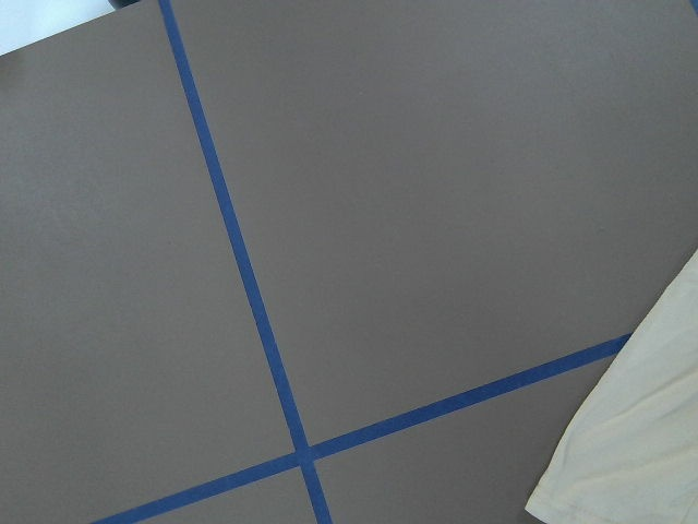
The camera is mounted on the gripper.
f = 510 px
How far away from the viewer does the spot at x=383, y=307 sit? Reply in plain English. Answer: I'd estimate 37.1 cm.
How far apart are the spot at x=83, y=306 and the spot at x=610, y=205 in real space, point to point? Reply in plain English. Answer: ~40.3 cm
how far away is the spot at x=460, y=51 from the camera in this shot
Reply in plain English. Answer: The depth is 40.1 cm.
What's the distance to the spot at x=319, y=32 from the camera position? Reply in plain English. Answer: 41.5 cm.
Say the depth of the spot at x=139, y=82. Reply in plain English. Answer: Its depth is about 42.1 cm.
